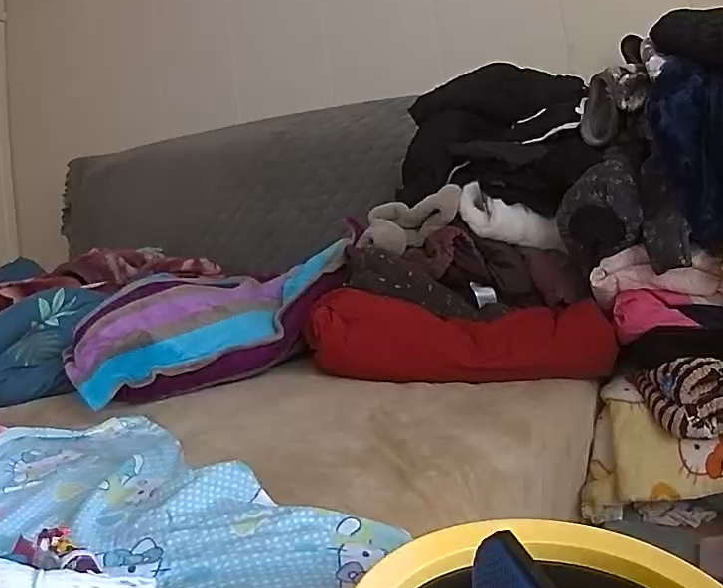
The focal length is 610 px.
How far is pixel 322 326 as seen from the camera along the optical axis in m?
1.014

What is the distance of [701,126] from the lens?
826 mm

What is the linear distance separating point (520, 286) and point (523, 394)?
262 millimetres

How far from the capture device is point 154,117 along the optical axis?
2388mm

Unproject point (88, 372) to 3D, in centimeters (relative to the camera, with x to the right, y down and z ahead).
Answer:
(-40.6, 11.5, 84.1)

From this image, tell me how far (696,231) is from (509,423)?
0.405 metres

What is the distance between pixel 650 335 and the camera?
0.898 meters

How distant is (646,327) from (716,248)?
178 mm

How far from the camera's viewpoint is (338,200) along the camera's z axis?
177.7 centimetres

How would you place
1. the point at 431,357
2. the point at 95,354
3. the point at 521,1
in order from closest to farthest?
the point at 95,354 < the point at 431,357 < the point at 521,1

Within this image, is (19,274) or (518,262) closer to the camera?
(518,262)

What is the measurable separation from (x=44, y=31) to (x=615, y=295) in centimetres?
299.0

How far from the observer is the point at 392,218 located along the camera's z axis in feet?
3.854

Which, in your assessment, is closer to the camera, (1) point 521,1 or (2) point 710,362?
(2) point 710,362

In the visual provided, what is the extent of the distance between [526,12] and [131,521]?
175.1 cm

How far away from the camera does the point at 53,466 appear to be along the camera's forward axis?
590 mm

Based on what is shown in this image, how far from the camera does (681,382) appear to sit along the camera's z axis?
800mm

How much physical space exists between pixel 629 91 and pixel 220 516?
0.966 metres

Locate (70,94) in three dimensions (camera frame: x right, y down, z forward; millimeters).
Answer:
(-1367, -1021, 2634)

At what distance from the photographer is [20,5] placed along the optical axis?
2738 millimetres

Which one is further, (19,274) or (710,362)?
(19,274)

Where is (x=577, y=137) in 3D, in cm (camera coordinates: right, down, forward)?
(41.2, -29.4, 106.7)

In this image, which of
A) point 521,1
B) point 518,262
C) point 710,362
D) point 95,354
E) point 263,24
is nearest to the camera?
point 710,362
